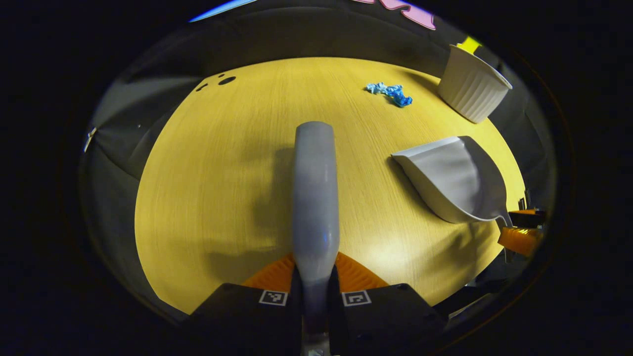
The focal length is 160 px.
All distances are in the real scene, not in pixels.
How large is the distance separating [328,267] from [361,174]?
0.403 ft

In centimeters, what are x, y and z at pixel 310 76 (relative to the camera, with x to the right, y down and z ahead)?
(-1.1, -27.3, 29.0)

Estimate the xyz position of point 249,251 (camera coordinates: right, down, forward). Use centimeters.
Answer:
(-6.8, 8.4, 13.9)

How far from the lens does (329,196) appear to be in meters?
0.113

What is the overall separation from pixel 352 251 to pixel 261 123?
0.750ft

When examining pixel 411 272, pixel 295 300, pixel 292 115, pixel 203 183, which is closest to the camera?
pixel 295 300

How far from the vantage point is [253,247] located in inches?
5.56

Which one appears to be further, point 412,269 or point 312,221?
point 412,269

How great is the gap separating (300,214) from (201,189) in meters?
0.151

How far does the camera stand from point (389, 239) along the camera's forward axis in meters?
0.146

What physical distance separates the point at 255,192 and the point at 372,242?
0.140m

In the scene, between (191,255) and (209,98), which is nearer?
(191,255)

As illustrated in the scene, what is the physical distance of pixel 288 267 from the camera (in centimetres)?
10.4

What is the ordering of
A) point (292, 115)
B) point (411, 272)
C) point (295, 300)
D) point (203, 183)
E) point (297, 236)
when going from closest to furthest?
point (295, 300) → point (297, 236) → point (411, 272) → point (203, 183) → point (292, 115)

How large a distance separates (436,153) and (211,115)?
1.333 ft

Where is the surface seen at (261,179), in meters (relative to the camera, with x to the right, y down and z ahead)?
(-0.063, -0.002, 0.175)

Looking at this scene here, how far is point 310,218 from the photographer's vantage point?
105 mm

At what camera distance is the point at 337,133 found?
0.208m

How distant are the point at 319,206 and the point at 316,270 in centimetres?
5.1

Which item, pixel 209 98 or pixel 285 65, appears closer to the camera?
pixel 209 98

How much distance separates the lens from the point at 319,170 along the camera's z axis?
118 mm

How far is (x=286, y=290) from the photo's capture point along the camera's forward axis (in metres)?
0.073

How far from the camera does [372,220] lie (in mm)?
156
